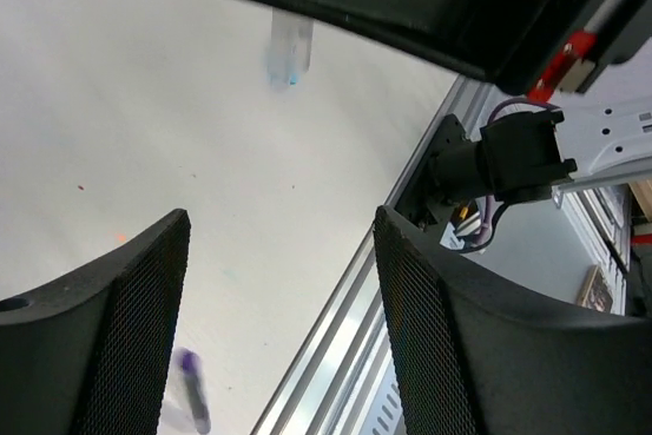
required lateral move for the dark purple pen = Left.
fingertip plane to the dark purple pen = 0.4 inches.
